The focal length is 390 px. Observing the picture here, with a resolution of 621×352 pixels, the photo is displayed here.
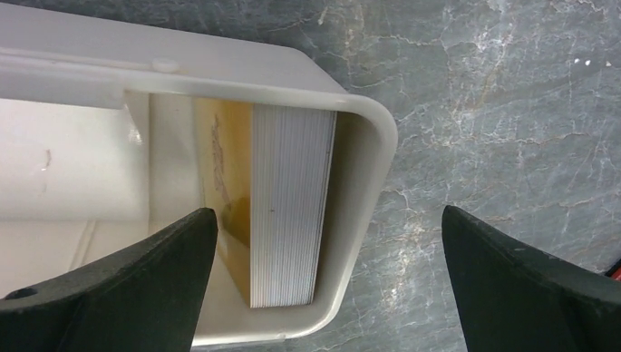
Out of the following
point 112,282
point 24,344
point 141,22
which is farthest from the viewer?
point 141,22

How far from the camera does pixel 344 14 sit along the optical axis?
0.476ft

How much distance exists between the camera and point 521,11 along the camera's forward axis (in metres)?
0.16

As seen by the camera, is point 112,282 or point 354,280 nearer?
point 112,282

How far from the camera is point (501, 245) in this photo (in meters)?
0.10

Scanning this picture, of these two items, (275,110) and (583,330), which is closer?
(583,330)

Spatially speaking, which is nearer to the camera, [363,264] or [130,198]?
[130,198]

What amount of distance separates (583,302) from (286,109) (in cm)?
7.5

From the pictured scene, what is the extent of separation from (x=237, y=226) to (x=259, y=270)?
1.7 centimetres

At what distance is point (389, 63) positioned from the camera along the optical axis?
0.525 feet

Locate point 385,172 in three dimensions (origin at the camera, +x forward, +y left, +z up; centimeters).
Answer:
(11.4, -2.2, 0.1)

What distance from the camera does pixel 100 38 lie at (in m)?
0.11

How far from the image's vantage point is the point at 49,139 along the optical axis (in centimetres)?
14.6

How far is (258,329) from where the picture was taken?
14.4 centimetres

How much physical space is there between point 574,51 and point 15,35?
212 millimetres

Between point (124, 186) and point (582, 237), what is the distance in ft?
0.95

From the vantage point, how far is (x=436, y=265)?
9.67 inches

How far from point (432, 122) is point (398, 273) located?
10.4 centimetres

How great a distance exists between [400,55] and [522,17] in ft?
0.19

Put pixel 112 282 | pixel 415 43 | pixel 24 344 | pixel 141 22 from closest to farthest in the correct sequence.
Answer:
pixel 24 344, pixel 112 282, pixel 141 22, pixel 415 43

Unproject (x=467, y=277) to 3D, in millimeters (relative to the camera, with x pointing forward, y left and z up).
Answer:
(118, -48, -31)

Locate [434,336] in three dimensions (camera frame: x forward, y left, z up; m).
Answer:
(0.296, -0.095, -0.122)

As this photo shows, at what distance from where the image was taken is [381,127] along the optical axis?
0.10 m
